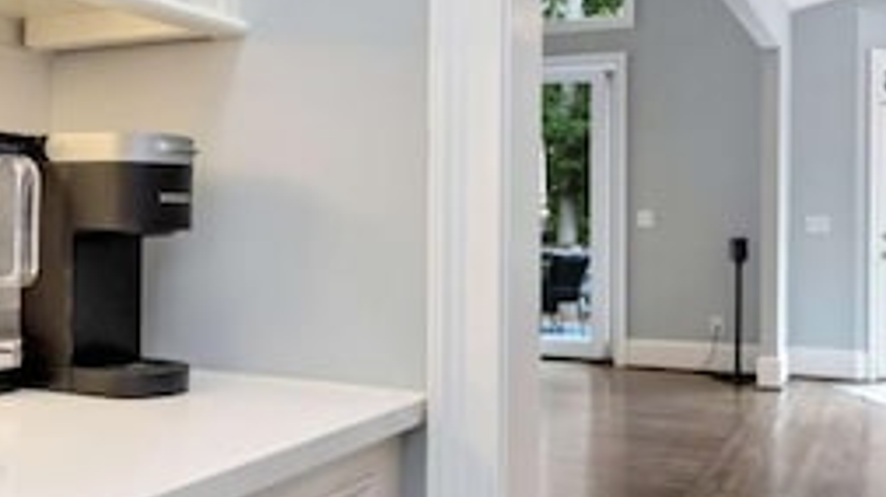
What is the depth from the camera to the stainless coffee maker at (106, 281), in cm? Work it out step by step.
Opposite edges: (111, 132), (103, 396)
Physical size across the line of sight ≈ 32.8 cm
Size in pixels = √((111 - 103)² + (396 - 132)²) = 264 px
Focal length ≈ 990 px
Distance from the camera = focal length × physical size / size in pixels = 990 × 32.8 / 264 = 123.0 cm
